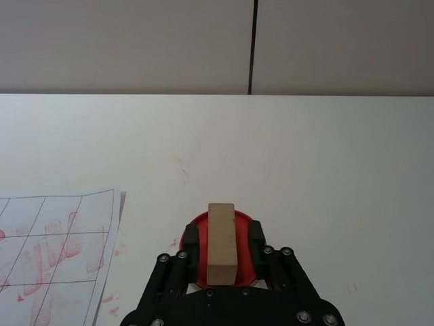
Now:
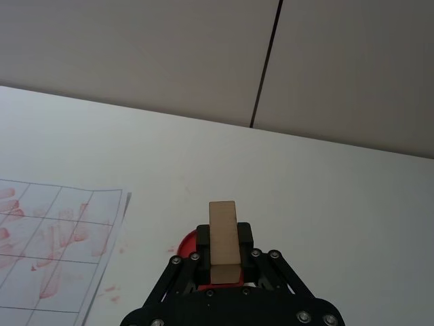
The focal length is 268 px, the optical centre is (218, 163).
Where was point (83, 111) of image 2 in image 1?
[62, 108]
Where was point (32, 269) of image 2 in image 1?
[19, 299]
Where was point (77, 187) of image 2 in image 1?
[63, 195]
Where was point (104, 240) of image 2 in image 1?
[99, 251]
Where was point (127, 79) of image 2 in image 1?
[106, 65]
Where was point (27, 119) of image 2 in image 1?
[1, 128]
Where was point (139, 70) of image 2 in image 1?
[117, 53]
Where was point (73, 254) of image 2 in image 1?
[66, 273]
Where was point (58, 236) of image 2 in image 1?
[46, 255]
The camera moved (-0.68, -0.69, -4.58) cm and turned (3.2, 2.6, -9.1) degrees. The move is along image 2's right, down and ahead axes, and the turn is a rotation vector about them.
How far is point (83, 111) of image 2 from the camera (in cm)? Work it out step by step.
Match in image 1: (62, 108)
Lens distortion: small
Corrected for the turn = (62, 108) rotated by (-3.2, -2.6, 9.1) degrees = (57, 97)
Shift in x = 57 − 83 = -26 px
Pixels from centre = 57 − 218 = -161 px
Depth = (focal length × move right − pixels from centre × move ahead) / shift = (268 × (-0.68) − (-161) × (-4.58)) / (-26) = (-182.24 − 737.38) / (-26) = -919.62 / (-26) = 35.4 cm
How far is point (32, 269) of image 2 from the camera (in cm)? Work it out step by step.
Match in image 1: (19, 299)
Lens distortion: small
Corrected for the turn = (19, 299) rotated by (-3.2, -2.6, 9.1) degrees = (-28, 287)
Shift in x = -28 − 32 = -60 px
Pixels from centre = -28 − 218 = -246 px
Depth = (focal length × move right − pixels from centre × move ahead) / shift = (268 × (-0.68) − (-246) × (-4.58)) / (-60) = (-182.24 − 1126.68) / (-60) = -1308.92 / (-60) = 21.8 cm
